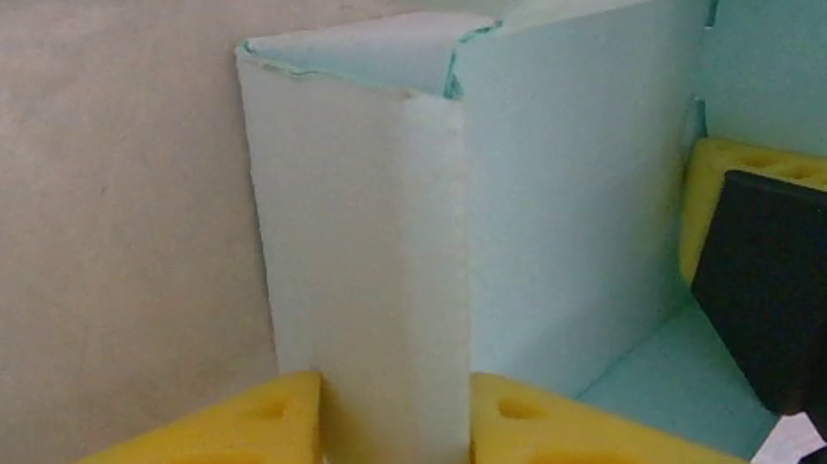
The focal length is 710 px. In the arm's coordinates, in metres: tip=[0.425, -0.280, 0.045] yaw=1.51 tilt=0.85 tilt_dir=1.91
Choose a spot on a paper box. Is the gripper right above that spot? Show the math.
Paper box: at (364, 251)
Going straight down, the gripper lands at: (287, 358)
Error right in the picture ≈ -0.010 m, after correcting for the viewing angle (in raw pixels, the point is right of the landing spot)
Error up in the picture ≈ 0.025 m
Picture right, in the arm's axes = (cos(yaw), sin(yaw)) = (cos(1.51), sin(1.51)) = (0.061, 0.998)
Picture up, in the arm's axes = (-sin(yaw), cos(yaw)) = (-0.998, 0.061)
Move = error right × picture right + error up × picture up = -0.010 × (0.061, 0.998) + 0.025 × (-0.998, 0.061) = (-0.026, -0.008) m
Goal = tip + move = (0.425, -0.280) + (-0.026, -0.008) = (0.399, -0.288) m
Length of the move = √((-0.026)² + (-0.008)²) = 0.027 m
Lined up (within 0.02 m)? 0.027 ≥ 0.02, so no
